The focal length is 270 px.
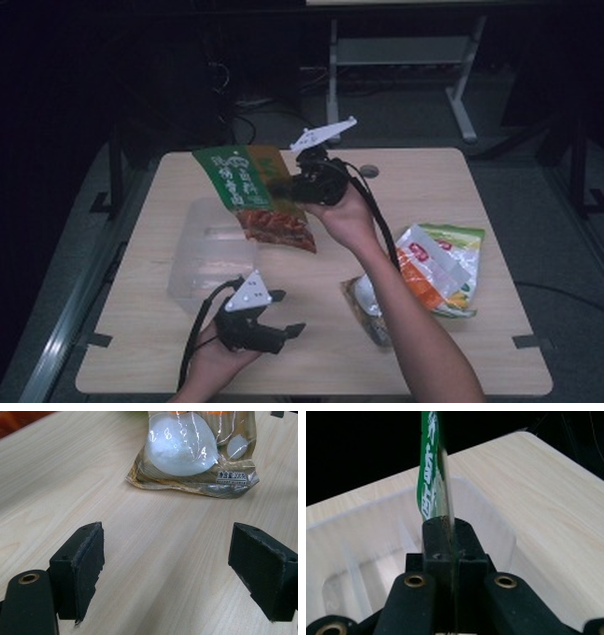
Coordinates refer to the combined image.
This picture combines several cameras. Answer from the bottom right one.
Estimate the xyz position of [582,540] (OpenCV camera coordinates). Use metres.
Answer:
(0.171, 0.024, 0.387)

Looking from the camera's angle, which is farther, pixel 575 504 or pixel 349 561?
pixel 575 504

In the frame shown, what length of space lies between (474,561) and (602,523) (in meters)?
0.39

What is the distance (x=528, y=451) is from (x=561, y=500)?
13.7cm

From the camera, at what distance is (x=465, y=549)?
0.08m

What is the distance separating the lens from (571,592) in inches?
13.25

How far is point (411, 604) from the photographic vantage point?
0.06 meters

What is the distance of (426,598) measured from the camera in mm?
64

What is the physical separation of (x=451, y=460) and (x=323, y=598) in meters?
0.34

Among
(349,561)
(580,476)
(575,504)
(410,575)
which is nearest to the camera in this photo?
(410,575)

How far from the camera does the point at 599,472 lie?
1.40 m

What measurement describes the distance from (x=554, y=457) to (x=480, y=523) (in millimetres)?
262

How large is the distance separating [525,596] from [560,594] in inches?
11.65

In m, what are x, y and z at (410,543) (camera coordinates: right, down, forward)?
(-0.063, 0.028, 0.365)

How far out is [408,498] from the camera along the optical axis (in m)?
0.33

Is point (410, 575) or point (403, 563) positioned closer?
point (410, 575)

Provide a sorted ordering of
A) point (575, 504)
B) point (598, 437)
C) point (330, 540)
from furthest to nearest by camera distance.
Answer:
point (598, 437) → point (575, 504) → point (330, 540)

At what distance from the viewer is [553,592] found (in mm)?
336

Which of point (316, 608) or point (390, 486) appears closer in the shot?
point (316, 608)

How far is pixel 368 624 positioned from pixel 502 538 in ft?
0.81

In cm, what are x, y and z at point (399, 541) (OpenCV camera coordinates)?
(-8.0, 2.7, 37.0)

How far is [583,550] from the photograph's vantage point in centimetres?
37.6

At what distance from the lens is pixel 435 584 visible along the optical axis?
0.07 meters
